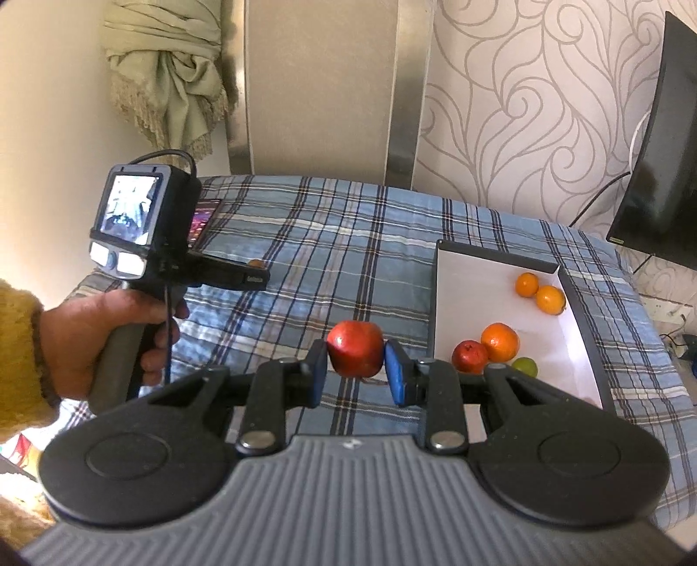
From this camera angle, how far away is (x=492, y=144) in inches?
22.46

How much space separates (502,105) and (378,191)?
0.31 meters

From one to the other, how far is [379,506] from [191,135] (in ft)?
2.12

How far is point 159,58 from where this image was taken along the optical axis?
15.92 inches

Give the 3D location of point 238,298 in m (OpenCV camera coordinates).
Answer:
(-0.127, 0.033, 0.340)

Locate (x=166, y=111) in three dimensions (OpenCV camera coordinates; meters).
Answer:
(-0.336, -0.281, 0.460)

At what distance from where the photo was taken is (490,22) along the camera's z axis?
1.384 ft

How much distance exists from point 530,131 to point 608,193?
250 mm

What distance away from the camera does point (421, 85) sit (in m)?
0.48

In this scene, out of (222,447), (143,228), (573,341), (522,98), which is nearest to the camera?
(222,447)

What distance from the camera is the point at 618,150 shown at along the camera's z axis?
490 mm

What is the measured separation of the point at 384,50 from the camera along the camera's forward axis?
0.47 meters

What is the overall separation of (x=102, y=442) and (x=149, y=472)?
0.050 feet

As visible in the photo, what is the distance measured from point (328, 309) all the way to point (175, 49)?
0.51 metres

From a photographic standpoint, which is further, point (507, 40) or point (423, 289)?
point (507, 40)

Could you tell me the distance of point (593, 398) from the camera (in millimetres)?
222

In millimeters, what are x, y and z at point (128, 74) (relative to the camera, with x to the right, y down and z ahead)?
(-369, -317, 361)

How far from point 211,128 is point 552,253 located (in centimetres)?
67.2

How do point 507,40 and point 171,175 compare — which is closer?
point 171,175

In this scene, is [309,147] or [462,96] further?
[309,147]

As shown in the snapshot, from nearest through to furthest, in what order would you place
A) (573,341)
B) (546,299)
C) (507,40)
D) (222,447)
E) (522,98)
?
(222,447) < (573,341) < (546,299) < (507,40) < (522,98)

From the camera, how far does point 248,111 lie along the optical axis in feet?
1.88

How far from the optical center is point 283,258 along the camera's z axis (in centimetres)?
40.0
